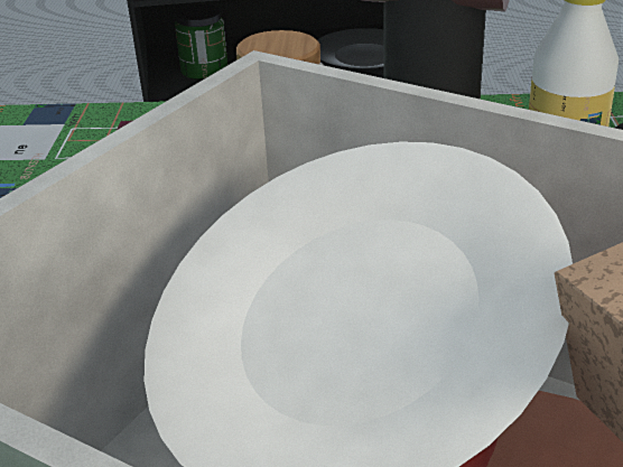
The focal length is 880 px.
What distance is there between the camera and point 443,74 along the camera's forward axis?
68.3 cm

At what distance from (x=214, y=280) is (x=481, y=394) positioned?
6.20 inches

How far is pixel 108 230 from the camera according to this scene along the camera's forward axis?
0.46 meters

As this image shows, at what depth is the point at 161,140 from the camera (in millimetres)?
473

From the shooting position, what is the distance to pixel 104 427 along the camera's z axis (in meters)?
0.50

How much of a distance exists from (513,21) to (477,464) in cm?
261.2

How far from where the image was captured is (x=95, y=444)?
0.49 metres

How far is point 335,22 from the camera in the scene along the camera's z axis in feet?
5.87

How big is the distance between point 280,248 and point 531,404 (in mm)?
167

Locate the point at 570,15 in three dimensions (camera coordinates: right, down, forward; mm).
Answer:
(179, -151, 597)

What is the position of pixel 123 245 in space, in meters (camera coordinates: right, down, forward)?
(-0.098, 0.006, 0.470)

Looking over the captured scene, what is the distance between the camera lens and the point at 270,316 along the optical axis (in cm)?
42.8

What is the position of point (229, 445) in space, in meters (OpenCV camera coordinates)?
(-0.035, 0.090, 0.377)

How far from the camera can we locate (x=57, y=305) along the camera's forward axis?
43.9cm

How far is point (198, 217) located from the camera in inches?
20.49

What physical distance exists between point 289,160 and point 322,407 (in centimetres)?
21.3
